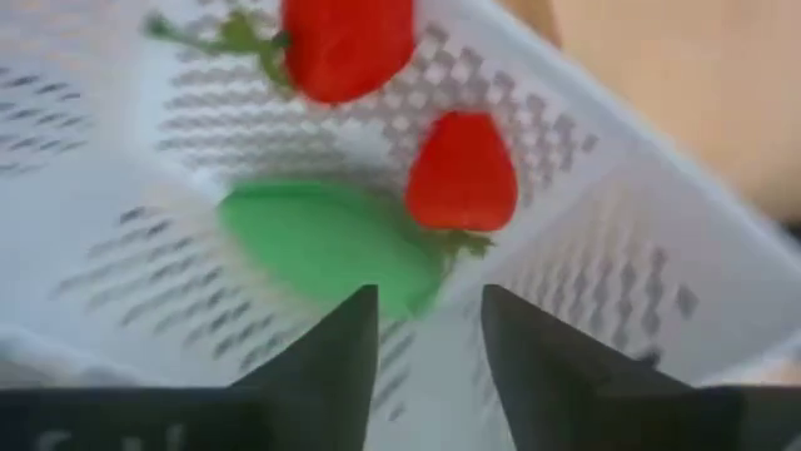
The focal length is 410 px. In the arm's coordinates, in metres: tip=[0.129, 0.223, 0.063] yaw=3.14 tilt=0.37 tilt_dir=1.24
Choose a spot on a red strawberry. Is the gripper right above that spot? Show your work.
Red strawberry: pixel (463, 183)
Where the gripper would land: (442, 207)
Error right in the image ≈ 0.006 m
Error up in the image ≈ 0.008 m
Image right, in the arm's axes = (cos(yaw), sin(yaw)) = (cos(3.14), sin(3.14)) = (-1.000, 0.002)
Image up, in the arm's axes = (-sin(yaw), cos(yaw)) = (-0.002, -1.000)
Move = error right × image right + error up × image up = 0.006 × (-1.000, 0.002) + 0.008 × (-0.002, -1.000) = (-0.006, -0.008) m
New position = tip + move = (0.129, 0.223) + (-0.006, -0.008) = (0.123, 0.215) m
Distance to move = √((-0.006)² + (-0.008)²) = 0.010 m
Lined up (within 0.02 m)? 0.010 < 0.02, so yes
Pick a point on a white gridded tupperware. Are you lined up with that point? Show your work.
White gridded tupperware: pixel (140, 120)
Where the gripper would land: (442, 207)
Error right in the image ≈ -0.124 m
Error up in the image ≈ 0.013 m
Image right, in the arm's axes = (cos(yaw), sin(yaw)) = (cos(3.14), sin(3.14)) = (-1.000, 0.002)
Image up, in the arm's axes = (-sin(yaw), cos(yaw)) = (-0.002, -1.000)
Move = error right × image right + error up × image up = -0.124 × (-1.000, 0.002) + 0.013 × (-0.002, -1.000) = (0.124, -0.013) m
New position = tip + move = (0.129, 0.223) + (0.124, -0.013) = (0.253, 0.210) m
Distance to move = √(0.124² + (-0.013)²) = 0.125 m
Lined up (within 0.02 m)? 0.125 ≥ 0.02, so no
